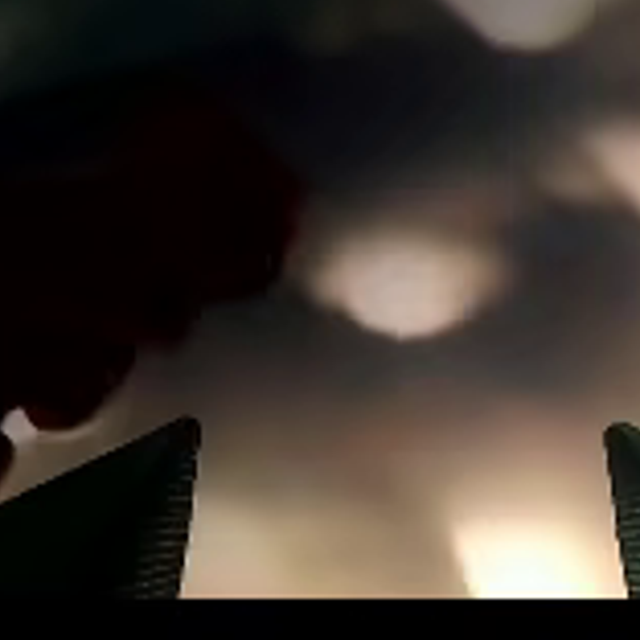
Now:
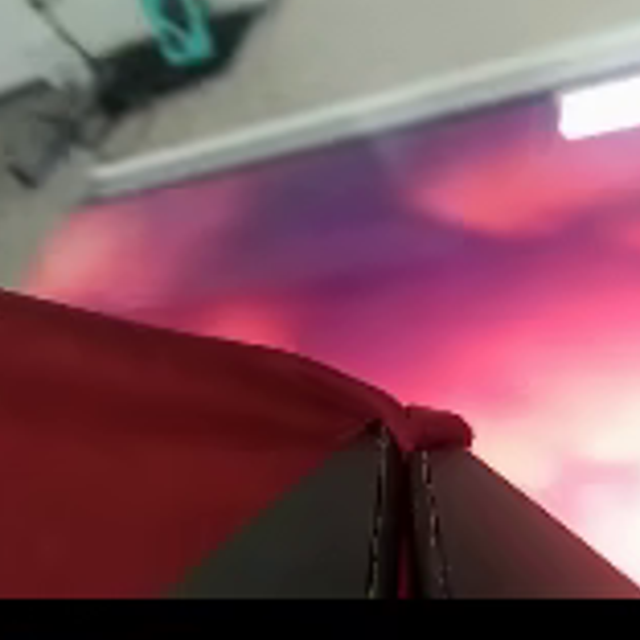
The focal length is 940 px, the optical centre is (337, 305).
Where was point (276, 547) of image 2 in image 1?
on the gripper
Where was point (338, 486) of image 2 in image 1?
on the gripper
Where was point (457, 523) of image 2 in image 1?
on the gripper
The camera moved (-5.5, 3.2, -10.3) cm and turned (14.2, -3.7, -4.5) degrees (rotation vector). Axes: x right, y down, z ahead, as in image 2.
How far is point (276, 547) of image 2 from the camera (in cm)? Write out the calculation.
Match in image 1: it moves with the camera, so can't triangulate
Depth by eye ≈ 11.0 cm
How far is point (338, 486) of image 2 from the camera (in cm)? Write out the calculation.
Match in image 1: it moves with the camera, so can't triangulate
Depth by eye ≈ 13.3 cm
